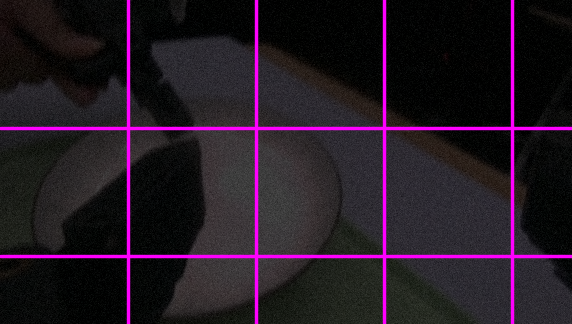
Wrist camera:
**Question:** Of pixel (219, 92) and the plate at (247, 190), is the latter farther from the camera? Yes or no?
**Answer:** no

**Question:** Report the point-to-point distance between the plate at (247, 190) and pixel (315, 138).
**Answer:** 0.062 m

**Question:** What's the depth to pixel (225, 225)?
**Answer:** 0.270 m

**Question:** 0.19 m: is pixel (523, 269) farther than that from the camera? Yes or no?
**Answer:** yes

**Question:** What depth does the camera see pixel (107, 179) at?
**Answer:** 0.285 m

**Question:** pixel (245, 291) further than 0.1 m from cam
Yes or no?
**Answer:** yes

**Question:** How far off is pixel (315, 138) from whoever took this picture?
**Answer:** 0.297 m

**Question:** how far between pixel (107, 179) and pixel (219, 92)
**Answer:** 0.272 m

